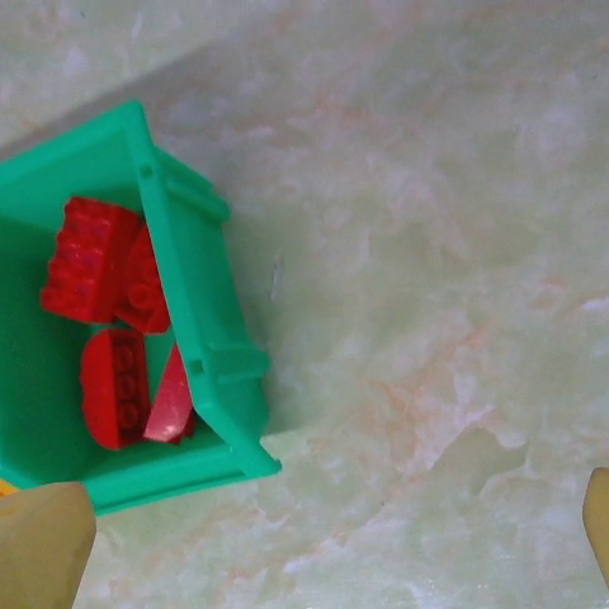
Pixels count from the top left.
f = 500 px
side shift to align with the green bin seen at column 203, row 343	5.3 cm left
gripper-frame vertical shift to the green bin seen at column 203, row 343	2.8 cm down
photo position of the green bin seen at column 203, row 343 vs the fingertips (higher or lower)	higher
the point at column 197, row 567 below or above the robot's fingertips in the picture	below
